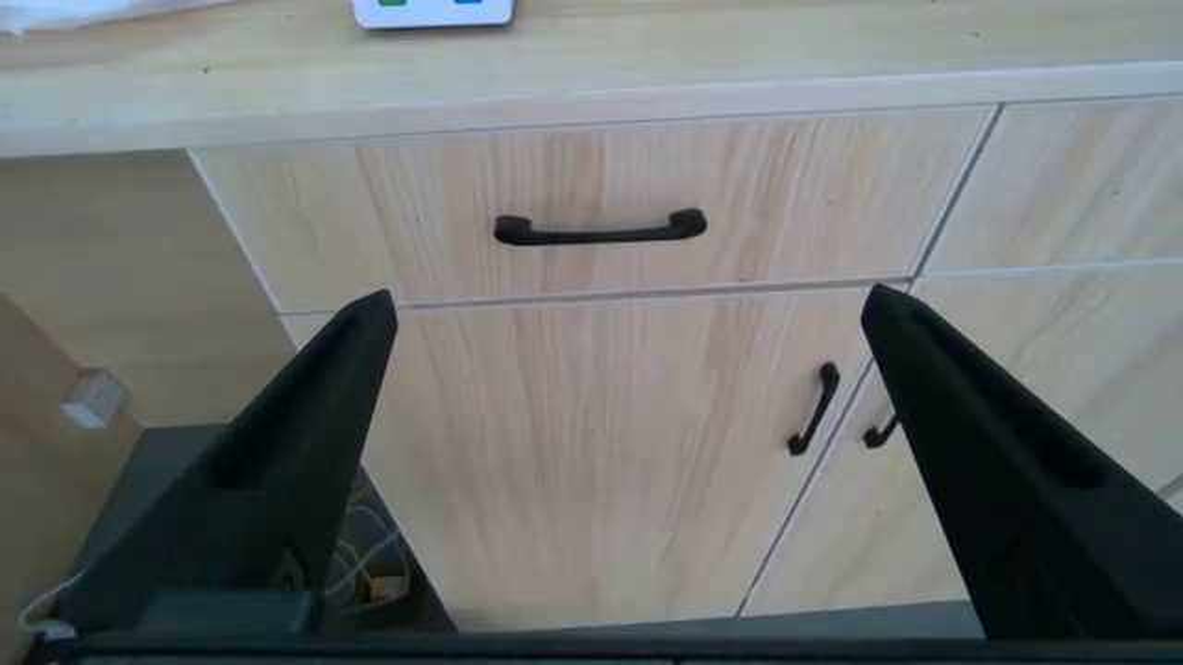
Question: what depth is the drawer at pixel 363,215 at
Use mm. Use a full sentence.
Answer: The drawer at pixel 363,215 has a depth from the camera of 357 mm.

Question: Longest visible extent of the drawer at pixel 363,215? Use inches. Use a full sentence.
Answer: End to end, the drawer at pixel 363,215 spans about 17.7 in.

